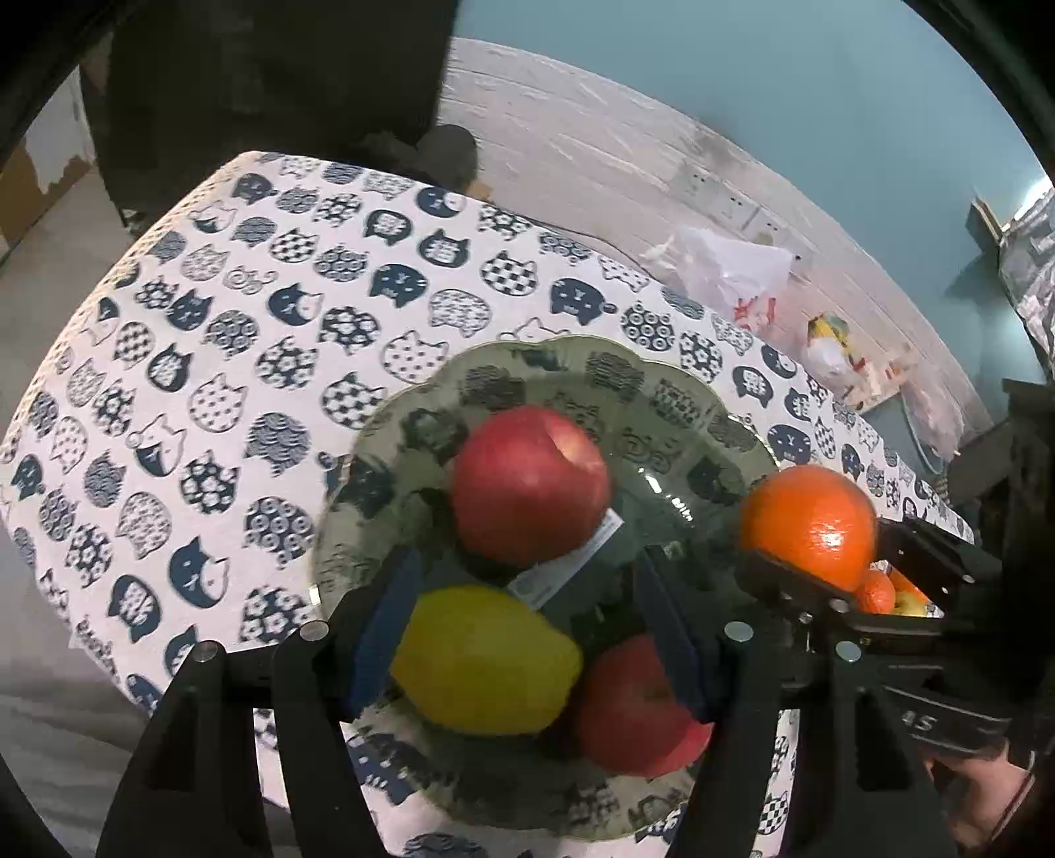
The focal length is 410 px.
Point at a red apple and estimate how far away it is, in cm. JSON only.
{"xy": [533, 490], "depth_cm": 15.7}
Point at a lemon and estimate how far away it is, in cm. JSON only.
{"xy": [481, 665], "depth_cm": 12.9}
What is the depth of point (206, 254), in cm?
22.0
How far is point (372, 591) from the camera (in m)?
0.09
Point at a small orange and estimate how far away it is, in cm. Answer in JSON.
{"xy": [808, 517], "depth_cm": 12.3}
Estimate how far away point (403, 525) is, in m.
0.20
